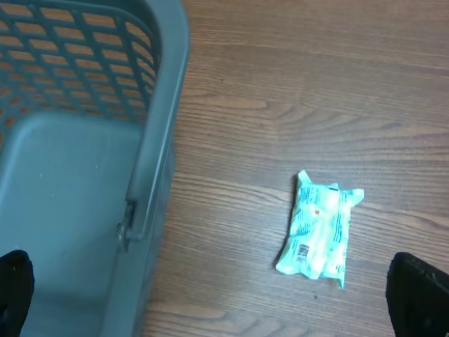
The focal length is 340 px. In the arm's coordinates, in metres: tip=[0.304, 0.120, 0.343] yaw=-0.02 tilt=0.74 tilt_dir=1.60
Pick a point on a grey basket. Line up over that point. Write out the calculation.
Grey basket: at (30, 53)
Where the gripper would land: (216, 253)
Error right in the picture ≈ -0.176 m
Error up in the picture ≈ 0.184 m
Picture right, in the arm's axes = (cos(yaw), sin(yaw)) = (cos(-0.02), sin(-0.02)) = (1.000, -0.020)
Picture up, in the arm's axes = (-sin(yaw), cos(yaw)) = (0.020, 1.000)
Move = error right × picture right + error up × picture up = -0.176 × (1.000, -0.020) + 0.184 × (0.020, 1.000) = (-0.172, 0.188) m
Target = tip + move = (0.304, 0.120) + (-0.172, 0.188) = (0.132, 0.308) m
Length of the move = √((-0.172)² + 0.188²) = 0.255 m
Lined up to begin with (within 0.02 m)? 0.255 ≥ 0.02, so no
